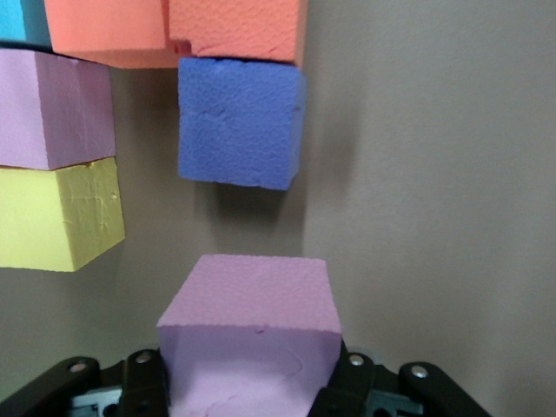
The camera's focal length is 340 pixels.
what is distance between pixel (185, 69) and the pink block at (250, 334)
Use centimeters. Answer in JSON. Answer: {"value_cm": 12.2}
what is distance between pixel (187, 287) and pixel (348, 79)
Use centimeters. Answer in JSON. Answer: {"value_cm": 15.3}
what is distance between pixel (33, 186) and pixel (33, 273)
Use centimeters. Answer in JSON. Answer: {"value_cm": 12.9}
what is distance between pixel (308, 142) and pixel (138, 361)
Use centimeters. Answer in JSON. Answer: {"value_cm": 15.7}
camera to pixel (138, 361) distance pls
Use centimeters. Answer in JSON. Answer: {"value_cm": 11.2}
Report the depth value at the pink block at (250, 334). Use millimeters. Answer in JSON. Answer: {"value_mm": 111}
